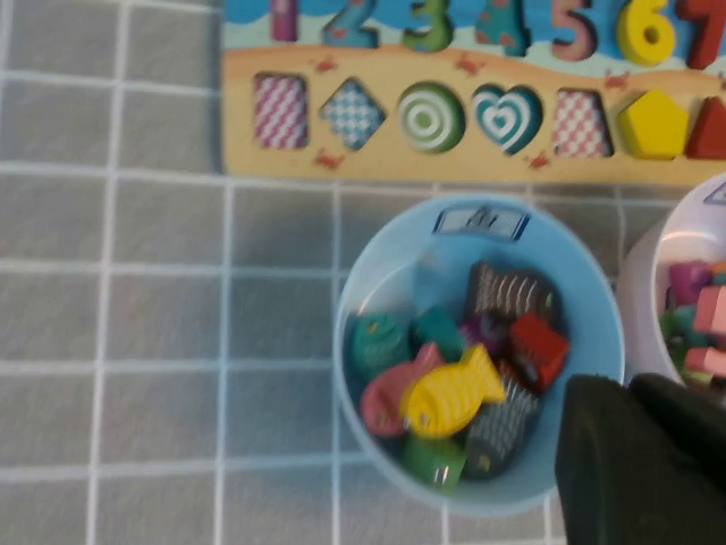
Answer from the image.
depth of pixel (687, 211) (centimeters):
33
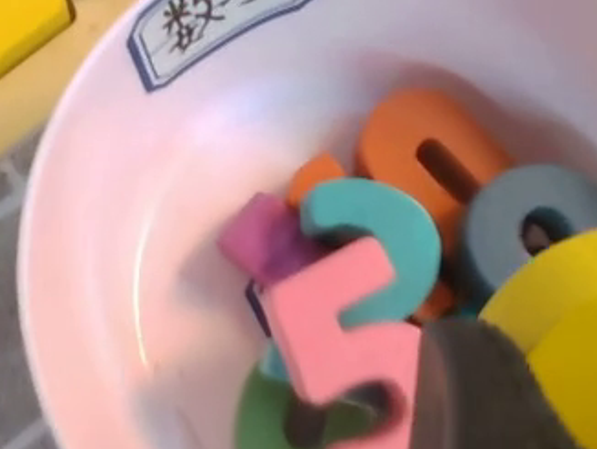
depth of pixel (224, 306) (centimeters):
22
